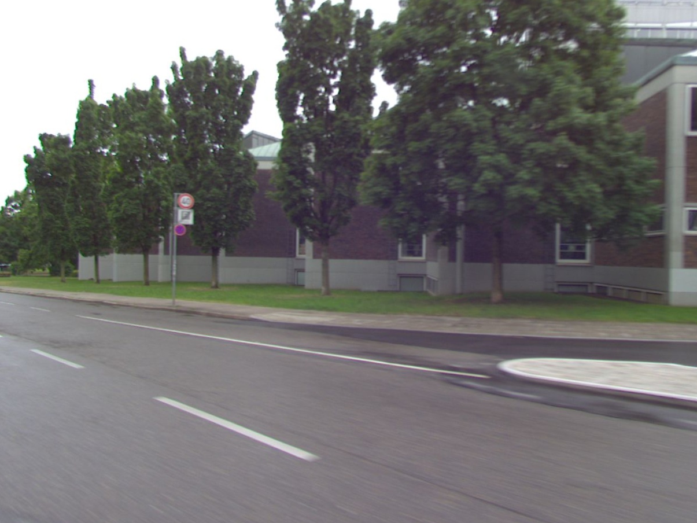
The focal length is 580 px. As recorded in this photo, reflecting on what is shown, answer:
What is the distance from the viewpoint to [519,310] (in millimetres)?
17886

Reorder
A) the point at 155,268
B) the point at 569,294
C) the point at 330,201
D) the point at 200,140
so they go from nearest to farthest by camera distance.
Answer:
the point at 569,294, the point at 330,201, the point at 200,140, the point at 155,268

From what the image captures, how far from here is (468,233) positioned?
26355 mm

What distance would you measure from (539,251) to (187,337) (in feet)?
58.4

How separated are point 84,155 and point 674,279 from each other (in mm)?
44840

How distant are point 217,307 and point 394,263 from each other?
13251mm

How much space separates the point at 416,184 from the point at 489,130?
9.79 ft

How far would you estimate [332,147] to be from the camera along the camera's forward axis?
1179 inches

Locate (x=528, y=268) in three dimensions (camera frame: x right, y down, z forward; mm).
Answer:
(8295, 300, 26194)

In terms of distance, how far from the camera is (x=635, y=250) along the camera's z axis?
71.3ft

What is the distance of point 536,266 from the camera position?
1031 inches

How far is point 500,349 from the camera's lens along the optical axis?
11372 millimetres

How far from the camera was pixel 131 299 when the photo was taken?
30.4m

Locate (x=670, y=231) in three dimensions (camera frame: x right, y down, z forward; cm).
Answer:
(1096, -99, 1919)

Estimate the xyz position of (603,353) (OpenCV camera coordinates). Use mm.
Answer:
(4794, 1673, 10665)

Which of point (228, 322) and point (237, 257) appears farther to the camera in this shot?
point (237, 257)

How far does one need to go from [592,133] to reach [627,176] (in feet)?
7.72

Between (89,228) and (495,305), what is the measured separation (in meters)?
42.3

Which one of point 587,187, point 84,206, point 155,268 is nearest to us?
point 587,187

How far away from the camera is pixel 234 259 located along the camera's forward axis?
136ft

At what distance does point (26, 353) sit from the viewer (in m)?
10.5

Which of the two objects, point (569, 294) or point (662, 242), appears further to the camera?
point (569, 294)

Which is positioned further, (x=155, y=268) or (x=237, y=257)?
(x=155, y=268)
